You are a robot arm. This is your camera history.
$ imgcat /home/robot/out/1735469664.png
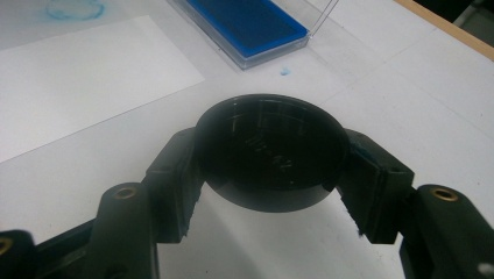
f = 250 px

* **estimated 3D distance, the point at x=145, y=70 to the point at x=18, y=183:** 11.6 centimetres
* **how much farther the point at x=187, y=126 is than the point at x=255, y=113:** 9.3 centimetres
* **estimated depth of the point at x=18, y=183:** 14.5 centimetres
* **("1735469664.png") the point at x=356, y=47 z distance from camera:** 28.8 centimetres
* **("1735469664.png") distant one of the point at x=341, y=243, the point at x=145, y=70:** The point at x=145, y=70
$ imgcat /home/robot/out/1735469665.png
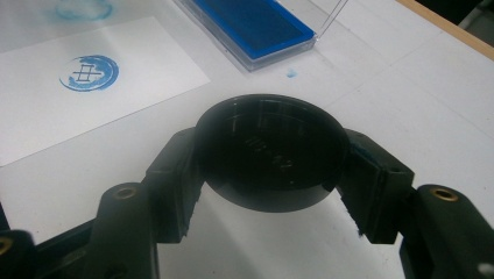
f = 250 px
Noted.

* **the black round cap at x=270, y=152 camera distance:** 8.8 centimetres
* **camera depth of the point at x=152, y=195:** 6.6 centimetres
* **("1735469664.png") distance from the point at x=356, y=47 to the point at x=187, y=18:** 18.9 centimetres
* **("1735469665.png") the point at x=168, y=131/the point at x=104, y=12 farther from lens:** The point at x=104, y=12
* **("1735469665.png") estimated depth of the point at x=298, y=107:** 9.3 centimetres
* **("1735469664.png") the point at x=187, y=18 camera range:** 26.2 centimetres
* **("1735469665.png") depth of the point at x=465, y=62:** 31.2 centimetres
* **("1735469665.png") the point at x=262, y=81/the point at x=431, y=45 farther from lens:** The point at x=431, y=45
